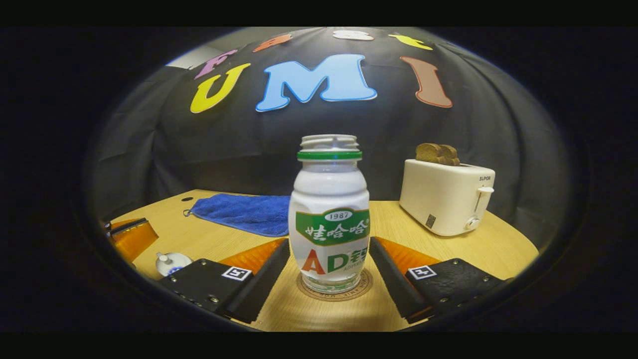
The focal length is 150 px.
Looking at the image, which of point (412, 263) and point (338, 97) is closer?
point (412, 263)

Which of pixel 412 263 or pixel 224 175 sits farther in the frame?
pixel 224 175

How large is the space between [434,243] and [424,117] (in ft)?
1.285

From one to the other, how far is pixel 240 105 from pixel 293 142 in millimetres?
264

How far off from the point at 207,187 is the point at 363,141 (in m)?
0.685

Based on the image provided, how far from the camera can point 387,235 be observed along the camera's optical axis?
265mm

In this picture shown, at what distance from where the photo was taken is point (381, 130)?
358mm

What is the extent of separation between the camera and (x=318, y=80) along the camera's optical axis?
0.311 metres

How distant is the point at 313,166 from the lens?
0.315 feet

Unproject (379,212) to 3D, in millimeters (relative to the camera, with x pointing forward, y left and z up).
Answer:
(373, -157, -62)

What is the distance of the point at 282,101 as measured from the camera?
358mm

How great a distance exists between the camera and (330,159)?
3.55 inches

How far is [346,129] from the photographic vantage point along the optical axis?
373mm

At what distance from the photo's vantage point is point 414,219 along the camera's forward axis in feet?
1.025

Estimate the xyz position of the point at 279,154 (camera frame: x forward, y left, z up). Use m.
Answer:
(0.435, 0.121, 0.128)

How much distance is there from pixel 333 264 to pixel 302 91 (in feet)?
1.507

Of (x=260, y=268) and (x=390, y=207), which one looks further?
(x=390, y=207)

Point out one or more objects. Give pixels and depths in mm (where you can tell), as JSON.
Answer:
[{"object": "toaster", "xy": [444, 195], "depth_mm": 195}, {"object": "towel", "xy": [243, 213]}, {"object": "lid", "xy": [172, 262]}, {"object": "bottle", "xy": [329, 214], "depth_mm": 92}, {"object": "coaster", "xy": [332, 297]}]
